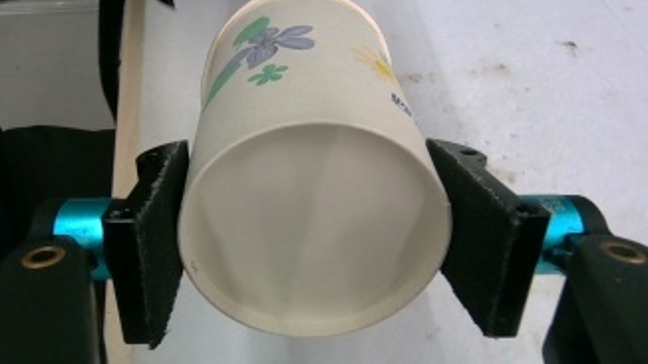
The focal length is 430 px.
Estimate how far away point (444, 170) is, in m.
0.09
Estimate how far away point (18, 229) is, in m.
0.31
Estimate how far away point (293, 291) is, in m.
0.09
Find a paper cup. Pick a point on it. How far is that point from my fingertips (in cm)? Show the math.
Where the fingertips would meet: pixel (306, 221), depth ~ 11.2 cm
Paper cup: pixel (315, 223), depth ~ 8.3 cm
Forward = object depth - fingertip depth = 8.3 - 11.2 = -2.9 cm
Right of the fingertips ~ -0.1 cm
Down from the fingertips ~ -0.1 cm
Straight-line distance = sqrt(forward**2 + right**2 + down**2) = sqrt((-2.9)**2 + (-0.1)**2 + (-0.1)**2) = 2.9 cm
